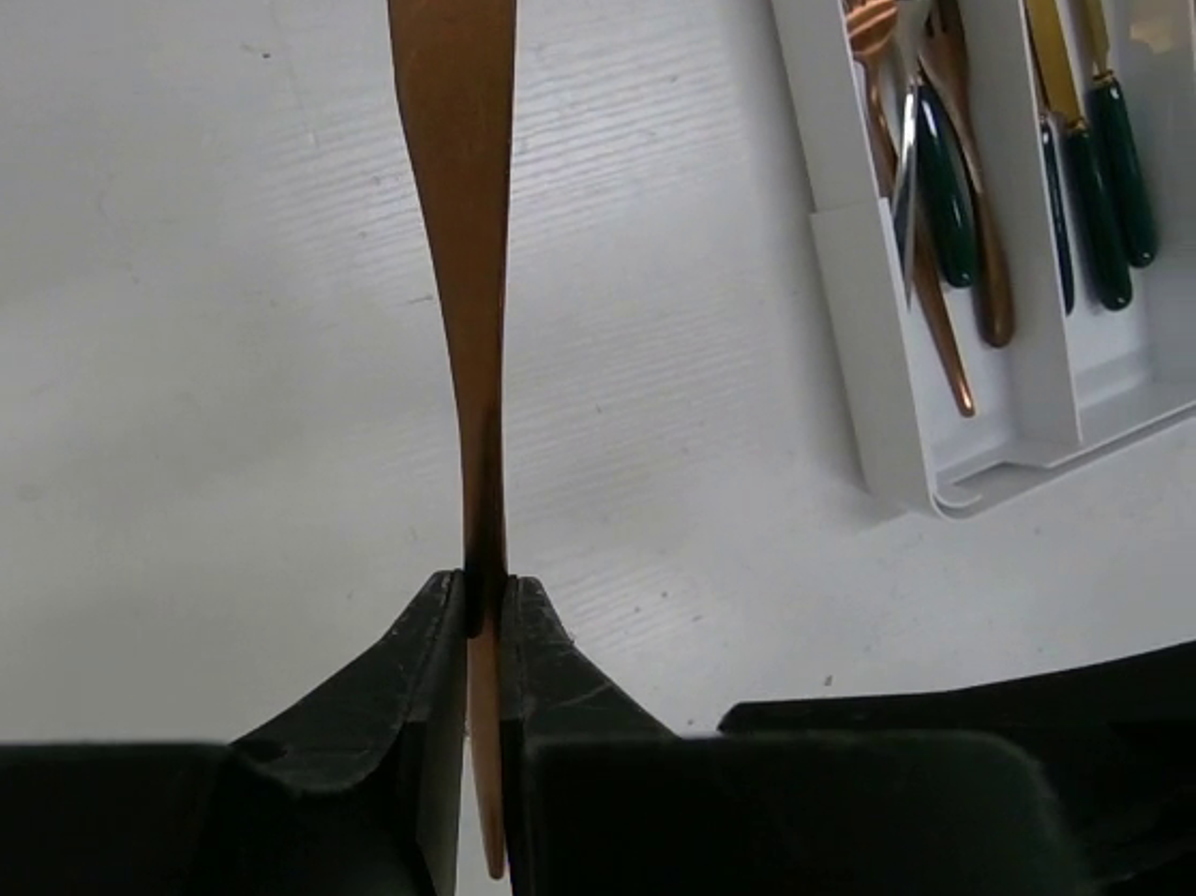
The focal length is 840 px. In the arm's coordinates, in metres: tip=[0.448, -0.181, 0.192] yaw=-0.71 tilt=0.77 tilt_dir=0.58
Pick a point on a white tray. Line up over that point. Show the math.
White tray: pixel (1089, 382)
Going straight down, the gripper lands at: (378, 476)
Gap right in the image ≈ 0.329 m
Gap up in the image ≈ 0.033 m
Image right, in the arm's axes = (cos(yaw), sin(yaw)) = (cos(-0.71), sin(-0.71)) = (0.758, -0.652)
Image up, in the arm's axes = (-sin(yaw), cos(yaw)) = (0.652, 0.758)
Move = gap right · image right + gap up · image up = 0.329 · (0.758, -0.652) + 0.033 · (0.652, 0.758) = (0.271, -0.189) m
Goal = tip + move = (0.448, -0.181) + (0.271, -0.189) = (0.719, -0.370) m
Length of the move = √(0.271² + (-0.189)²) = 0.330 m
Lined up to begin with (within 0.02 m)? 0.330 ≥ 0.02, so no
